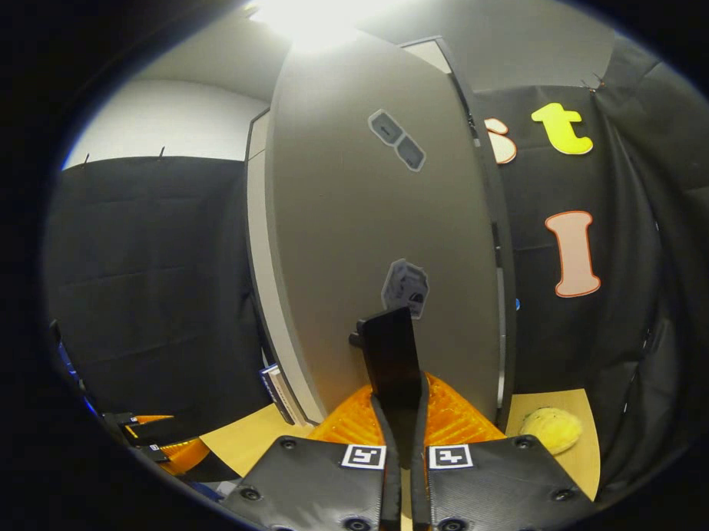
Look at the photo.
What depth does the camera see the spot at pixel (315, 122) at (centimeters)? Round it. Reply in plain English.

Measured from the camera, the spot at pixel (315, 122) is 14 cm away.

distance camera the spot at pixel (346, 256)
Give it in centimeters. Round it. Reply in plain English.

The range from the camera to the spot at pixel (346, 256) is 15 cm.

Estimate the true distance between the spot at pixel (578, 188) and the spot at pixel (584, 204). Give it in centimeters. Round it. Reply in plain English.

Taking depth into account, the spot at pixel (578, 188) and the spot at pixel (584, 204) are 7 cm apart.

camera distance: the spot at pixel (346, 169) less than the spot at pixel (578, 188)? (Y/N)

Y.

Can you tell how far the spot at pixel (587, 336) is from the camera (centimeters)? Round it. Reply in plain English.

The depth of the spot at pixel (587, 336) is 51 cm.

Relative to the spot at pixel (503, 392), how far back does the spot at pixel (584, 204) sit (centimeters)? Round it. Reply in plain English.

From the viewpoint, the spot at pixel (584, 204) is farther than the spot at pixel (503, 392) by approximately 24 cm.

